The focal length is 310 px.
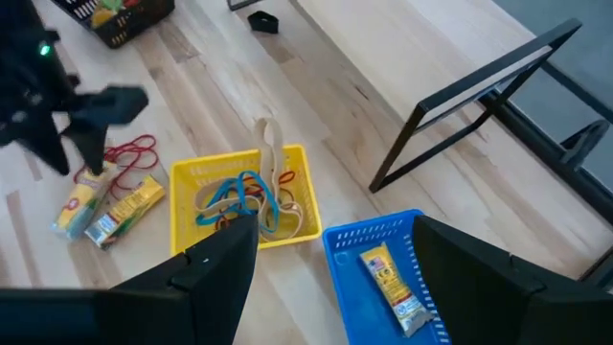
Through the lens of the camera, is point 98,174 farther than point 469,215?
No

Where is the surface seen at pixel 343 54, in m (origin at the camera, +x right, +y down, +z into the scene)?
(0.037, -0.119, 0.310)

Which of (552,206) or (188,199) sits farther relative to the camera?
(552,206)

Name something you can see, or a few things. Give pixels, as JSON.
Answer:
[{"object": "yellow tray", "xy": [291, 230]}]

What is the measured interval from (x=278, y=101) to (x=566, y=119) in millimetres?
1721

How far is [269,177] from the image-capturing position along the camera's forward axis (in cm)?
35.7

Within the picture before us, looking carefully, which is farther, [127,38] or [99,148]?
[127,38]

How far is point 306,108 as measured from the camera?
459 mm

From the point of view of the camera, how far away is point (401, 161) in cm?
42.9

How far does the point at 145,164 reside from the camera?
1.339 ft

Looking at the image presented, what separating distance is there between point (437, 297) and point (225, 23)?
0.554 meters

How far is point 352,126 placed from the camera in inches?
17.69

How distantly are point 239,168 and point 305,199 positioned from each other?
8.8cm

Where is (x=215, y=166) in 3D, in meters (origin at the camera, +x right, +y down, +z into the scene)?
(-0.106, -0.009, 0.364)

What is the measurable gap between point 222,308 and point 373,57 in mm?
291

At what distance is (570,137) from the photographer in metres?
0.449

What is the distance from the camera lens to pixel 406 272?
356mm

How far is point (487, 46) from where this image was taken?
0.320 m
